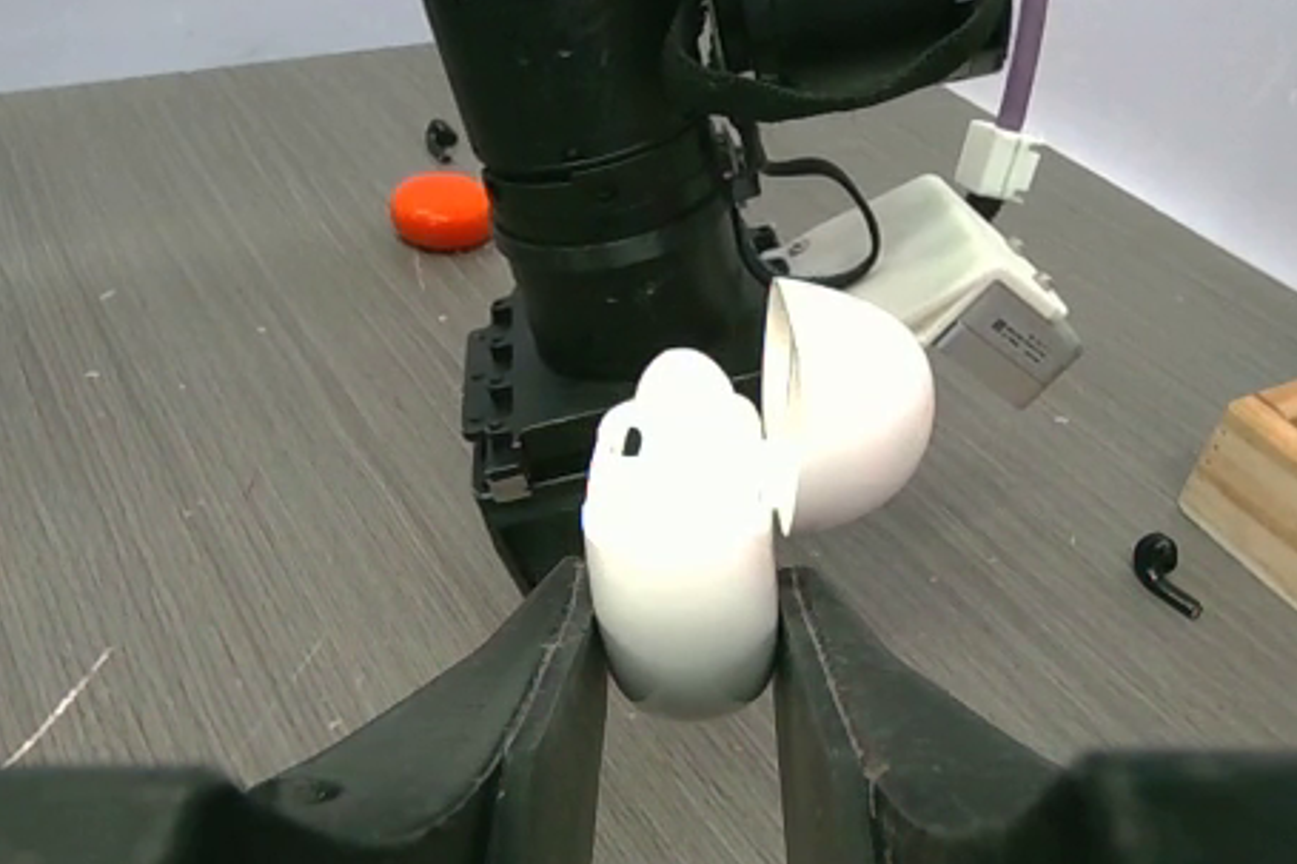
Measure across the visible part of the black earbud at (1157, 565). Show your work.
True span ≈ 2.8 cm
Opposite edges: (1146, 537), (1176, 612)
Apparent span = √((1176 - 1146)² + (612 - 537)²) = 81 px
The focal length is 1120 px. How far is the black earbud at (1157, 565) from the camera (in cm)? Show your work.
Distance from the camera = focal length × true span / apparent span = 1120 × 2.8 / 81 = 38.7 cm
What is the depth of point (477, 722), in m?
0.090
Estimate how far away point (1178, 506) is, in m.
0.438
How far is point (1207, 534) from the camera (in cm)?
42.7
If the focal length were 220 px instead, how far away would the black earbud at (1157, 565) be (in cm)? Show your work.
Distance from the camera = focal length × true span / apparent span = 220 × 2.8 / 81 = 7.6 cm
